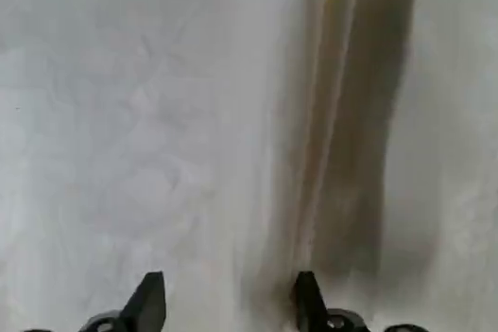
whats the distance to the cloth at pixel (230, 109) from the gripper fingers
Use a full sentence.
Measured at the fingertips, my distance to the cloth at pixel (230, 109) is 3.0 in.
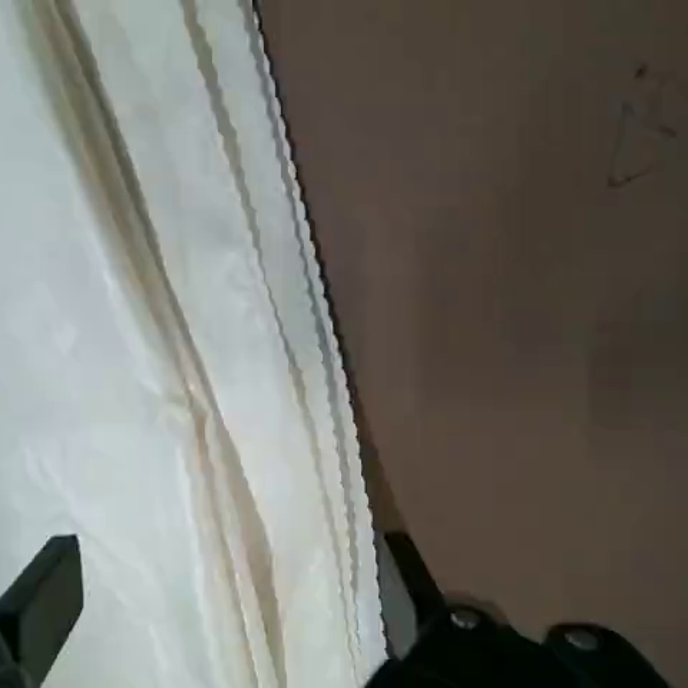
whats the distance to the cloth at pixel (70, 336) from the gripper fingers
Use a full sentence.
Measured at the fingertips, my distance to the cloth is 6.0 in.
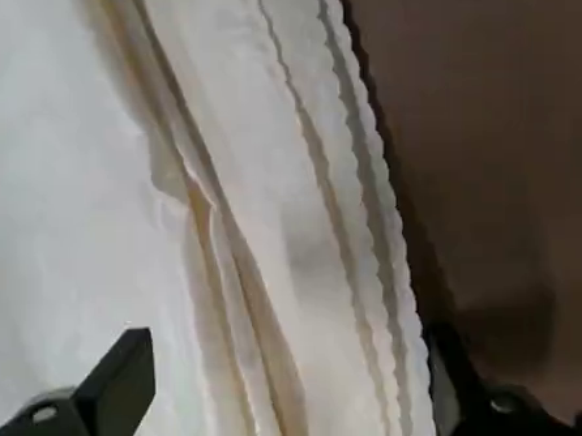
whats the distance to the cloth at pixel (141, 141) from the gripper fingers
Use a full sentence.
Measured at the fingertips, my distance to the cloth is 3.2 in.
